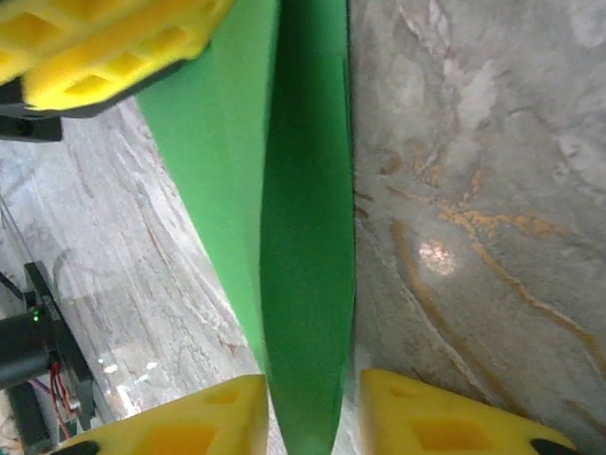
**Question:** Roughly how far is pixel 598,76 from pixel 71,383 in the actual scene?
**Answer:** 44.4 cm

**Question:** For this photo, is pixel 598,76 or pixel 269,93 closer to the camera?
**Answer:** pixel 598,76

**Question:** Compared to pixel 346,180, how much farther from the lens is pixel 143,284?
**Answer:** 12.0 cm

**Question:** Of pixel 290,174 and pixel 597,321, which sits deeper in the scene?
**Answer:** pixel 290,174

